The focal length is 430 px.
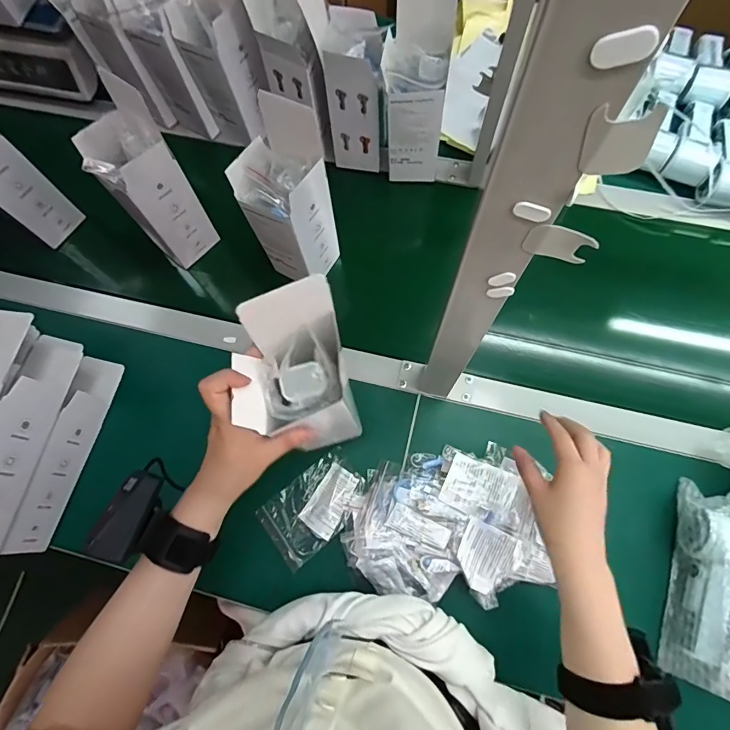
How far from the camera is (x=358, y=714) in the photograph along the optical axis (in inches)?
11.03

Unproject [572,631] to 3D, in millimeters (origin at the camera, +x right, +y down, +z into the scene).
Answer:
(163, 209, 334)

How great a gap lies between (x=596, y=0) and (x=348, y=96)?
50.1 centimetres

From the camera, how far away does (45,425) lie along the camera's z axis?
19.51 inches

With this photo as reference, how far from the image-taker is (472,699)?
0.387 metres

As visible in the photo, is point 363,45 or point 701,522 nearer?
point 701,522

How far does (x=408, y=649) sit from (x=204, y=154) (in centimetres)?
79.3

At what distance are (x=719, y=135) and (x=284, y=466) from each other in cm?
79.9

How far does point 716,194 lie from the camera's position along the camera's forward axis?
0.592 meters

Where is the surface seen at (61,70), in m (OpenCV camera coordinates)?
(-0.482, -0.467, 0.675)

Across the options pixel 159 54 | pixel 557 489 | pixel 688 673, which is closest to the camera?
pixel 557 489

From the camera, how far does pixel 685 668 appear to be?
0.433m

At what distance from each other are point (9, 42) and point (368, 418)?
0.829 metres

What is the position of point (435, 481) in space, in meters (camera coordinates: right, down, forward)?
(0.085, 0.140, 0.510)

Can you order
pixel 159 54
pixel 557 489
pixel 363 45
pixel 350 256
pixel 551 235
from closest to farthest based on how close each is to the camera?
pixel 551 235
pixel 557 489
pixel 363 45
pixel 159 54
pixel 350 256

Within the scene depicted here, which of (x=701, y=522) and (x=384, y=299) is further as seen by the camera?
(x=384, y=299)

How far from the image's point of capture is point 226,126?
0.699m

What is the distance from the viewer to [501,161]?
7.27 inches

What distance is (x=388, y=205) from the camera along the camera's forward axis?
73.3cm

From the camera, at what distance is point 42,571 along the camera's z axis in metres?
1.206

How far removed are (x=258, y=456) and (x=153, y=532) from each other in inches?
4.09

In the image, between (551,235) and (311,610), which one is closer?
(551,235)

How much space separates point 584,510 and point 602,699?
129mm
